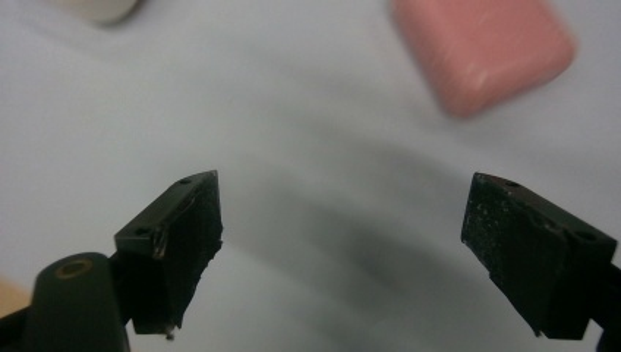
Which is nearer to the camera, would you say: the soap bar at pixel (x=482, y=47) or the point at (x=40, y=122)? It looks like the soap bar at pixel (x=482, y=47) is nearer.
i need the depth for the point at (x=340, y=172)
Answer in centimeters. 15.8 cm from the camera.
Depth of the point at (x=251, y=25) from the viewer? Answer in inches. I'd say 7.2 in.
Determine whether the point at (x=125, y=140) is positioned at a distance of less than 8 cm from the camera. no
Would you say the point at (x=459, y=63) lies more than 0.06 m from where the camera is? yes
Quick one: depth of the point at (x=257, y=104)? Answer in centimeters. Roughly 17.0 cm from the viewpoint.
